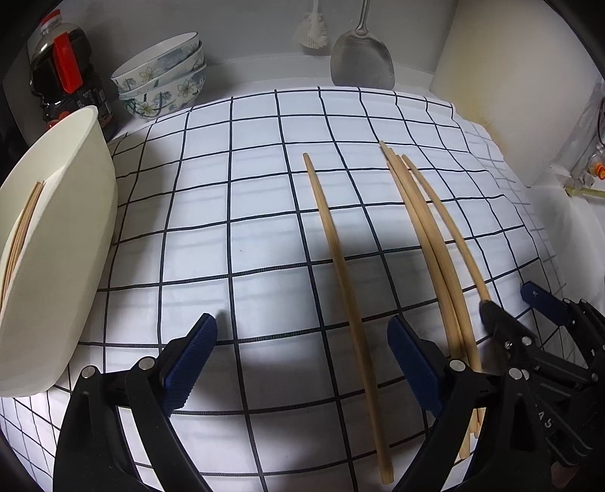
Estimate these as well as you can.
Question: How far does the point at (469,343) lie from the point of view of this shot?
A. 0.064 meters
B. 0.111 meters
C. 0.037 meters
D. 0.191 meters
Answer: B

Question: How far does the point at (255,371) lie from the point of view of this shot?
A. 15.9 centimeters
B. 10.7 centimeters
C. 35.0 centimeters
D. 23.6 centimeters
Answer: B

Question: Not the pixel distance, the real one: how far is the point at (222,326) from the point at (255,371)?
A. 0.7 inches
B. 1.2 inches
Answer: B

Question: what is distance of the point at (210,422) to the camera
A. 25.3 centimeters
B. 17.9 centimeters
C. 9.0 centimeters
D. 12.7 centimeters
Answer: C

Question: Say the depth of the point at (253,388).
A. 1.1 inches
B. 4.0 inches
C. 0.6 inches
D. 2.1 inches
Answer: B

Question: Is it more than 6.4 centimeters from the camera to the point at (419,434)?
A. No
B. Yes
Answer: B

